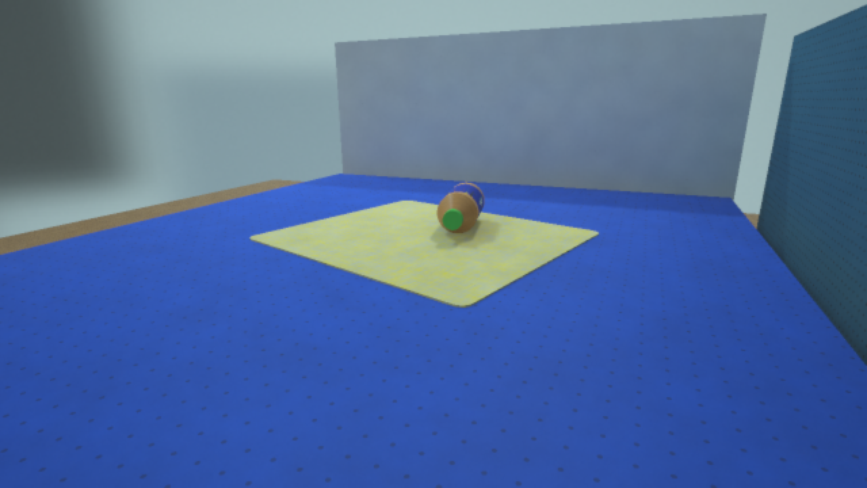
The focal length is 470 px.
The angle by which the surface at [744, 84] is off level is 90 deg.
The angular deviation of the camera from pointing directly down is 73 deg.
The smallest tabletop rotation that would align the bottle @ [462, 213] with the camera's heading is 12 deg.
